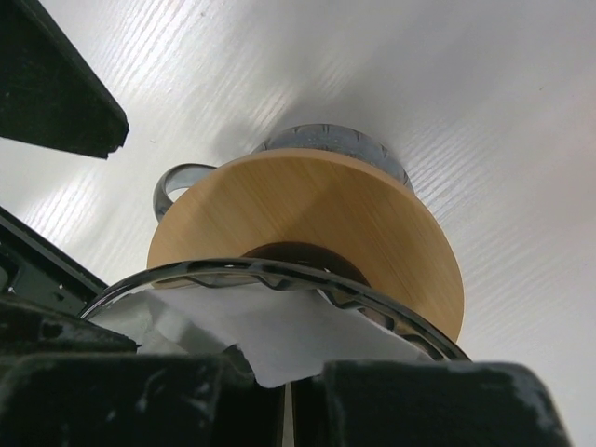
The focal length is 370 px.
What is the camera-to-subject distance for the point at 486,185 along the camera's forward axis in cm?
21.2

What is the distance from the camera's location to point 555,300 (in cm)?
23.8

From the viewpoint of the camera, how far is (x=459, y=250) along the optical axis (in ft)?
0.764

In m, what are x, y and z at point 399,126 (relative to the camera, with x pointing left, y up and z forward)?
(-0.057, 0.056, 0.205)

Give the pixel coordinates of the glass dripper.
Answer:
(279, 270)

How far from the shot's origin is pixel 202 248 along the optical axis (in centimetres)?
12.9

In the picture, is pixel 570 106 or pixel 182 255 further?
pixel 570 106

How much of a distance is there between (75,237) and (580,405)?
1.324 ft

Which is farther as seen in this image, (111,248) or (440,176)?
(111,248)

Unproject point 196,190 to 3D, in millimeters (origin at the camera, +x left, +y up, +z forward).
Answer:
(33, 12, 121)

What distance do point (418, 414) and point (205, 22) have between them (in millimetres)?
216

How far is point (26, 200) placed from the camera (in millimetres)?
266

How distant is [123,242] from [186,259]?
0.163 meters

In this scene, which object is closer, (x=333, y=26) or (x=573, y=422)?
(x=333, y=26)

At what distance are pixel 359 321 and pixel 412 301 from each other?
47 millimetres

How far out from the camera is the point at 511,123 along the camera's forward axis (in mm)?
195

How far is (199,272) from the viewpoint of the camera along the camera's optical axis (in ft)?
0.306

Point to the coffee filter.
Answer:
[279,331]

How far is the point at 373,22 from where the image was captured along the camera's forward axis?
18.4 centimetres
